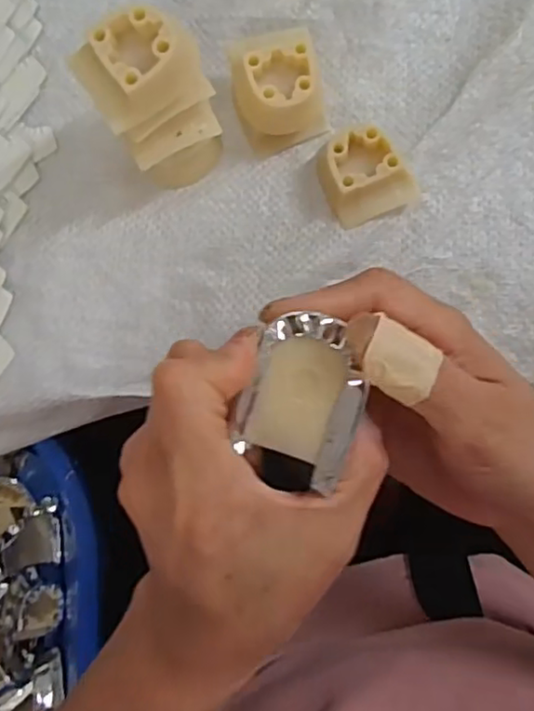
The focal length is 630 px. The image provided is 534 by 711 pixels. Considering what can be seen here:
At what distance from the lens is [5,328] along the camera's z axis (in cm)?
28.6

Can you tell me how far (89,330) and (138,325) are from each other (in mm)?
22

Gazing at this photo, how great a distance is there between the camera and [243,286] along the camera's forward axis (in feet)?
0.95

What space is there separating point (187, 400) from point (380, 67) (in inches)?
8.00

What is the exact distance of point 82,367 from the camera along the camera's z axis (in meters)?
0.29

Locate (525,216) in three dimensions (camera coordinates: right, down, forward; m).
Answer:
(0.120, -0.066, 0.295)

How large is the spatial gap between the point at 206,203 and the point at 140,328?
0.218ft

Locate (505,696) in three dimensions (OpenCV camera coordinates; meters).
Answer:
(0.097, 0.138, 0.288)

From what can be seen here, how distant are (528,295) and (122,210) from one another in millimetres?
192

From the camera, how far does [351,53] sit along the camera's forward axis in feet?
0.95

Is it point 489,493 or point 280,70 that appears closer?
point 489,493

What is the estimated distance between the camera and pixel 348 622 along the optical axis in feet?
1.20

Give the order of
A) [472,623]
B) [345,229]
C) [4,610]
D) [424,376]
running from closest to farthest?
1. [424,376]
2. [345,229]
3. [472,623]
4. [4,610]

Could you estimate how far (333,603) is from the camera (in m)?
0.38

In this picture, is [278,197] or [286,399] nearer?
[286,399]

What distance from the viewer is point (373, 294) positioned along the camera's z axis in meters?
0.22

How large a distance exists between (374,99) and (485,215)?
0.08 meters

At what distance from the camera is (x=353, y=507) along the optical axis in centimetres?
21.4

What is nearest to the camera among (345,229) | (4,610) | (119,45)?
(119,45)

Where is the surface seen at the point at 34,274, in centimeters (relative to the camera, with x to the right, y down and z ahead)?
(-10.9, -3.8, 28.7)

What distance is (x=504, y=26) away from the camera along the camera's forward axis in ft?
0.95

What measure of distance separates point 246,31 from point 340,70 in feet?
0.16

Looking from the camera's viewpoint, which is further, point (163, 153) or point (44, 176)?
point (44, 176)
